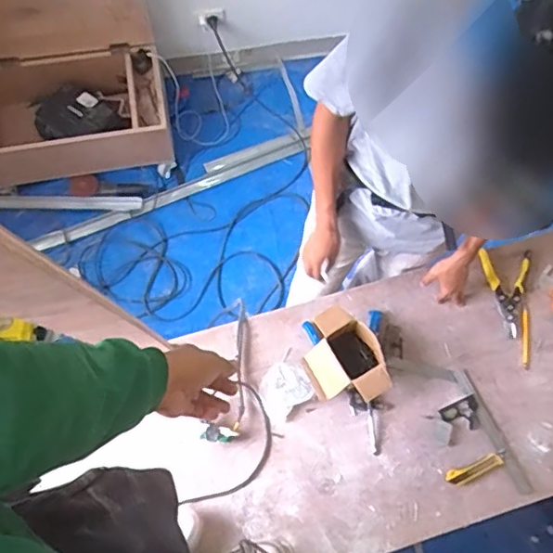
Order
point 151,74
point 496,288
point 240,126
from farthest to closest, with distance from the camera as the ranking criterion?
1. point 240,126
2. point 151,74
3. point 496,288

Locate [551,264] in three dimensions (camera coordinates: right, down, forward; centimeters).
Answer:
(68.0, -2.9, 146.2)

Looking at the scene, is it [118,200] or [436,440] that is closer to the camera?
[436,440]

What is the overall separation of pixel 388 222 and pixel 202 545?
0.810 m

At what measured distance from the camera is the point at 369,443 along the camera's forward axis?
135.3 centimetres

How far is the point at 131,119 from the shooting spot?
210.6cm

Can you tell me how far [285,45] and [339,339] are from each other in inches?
54.52

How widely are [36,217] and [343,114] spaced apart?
1457 mm

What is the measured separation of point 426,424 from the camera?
1.365 metres

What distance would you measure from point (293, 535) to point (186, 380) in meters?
0.825

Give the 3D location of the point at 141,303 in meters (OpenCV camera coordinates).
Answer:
(-0.488, 0.099, 2.138)

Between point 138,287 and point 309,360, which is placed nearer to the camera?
point 309,360

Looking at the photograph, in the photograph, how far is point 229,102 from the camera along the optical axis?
7.701 feet

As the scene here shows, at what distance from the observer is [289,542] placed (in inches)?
50.70

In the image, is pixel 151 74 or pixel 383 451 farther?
pixel 151 74

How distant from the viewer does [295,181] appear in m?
2.227

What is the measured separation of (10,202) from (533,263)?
1751mm

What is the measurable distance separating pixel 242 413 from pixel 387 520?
0.396m

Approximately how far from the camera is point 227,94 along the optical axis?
2328 mm

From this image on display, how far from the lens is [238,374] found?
4.449 feet

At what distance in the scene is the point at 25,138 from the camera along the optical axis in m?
2.210

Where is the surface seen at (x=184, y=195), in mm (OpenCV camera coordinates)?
(-355, -312, 2272)

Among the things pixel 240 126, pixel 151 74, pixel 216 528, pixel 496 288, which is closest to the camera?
pixel 216 528
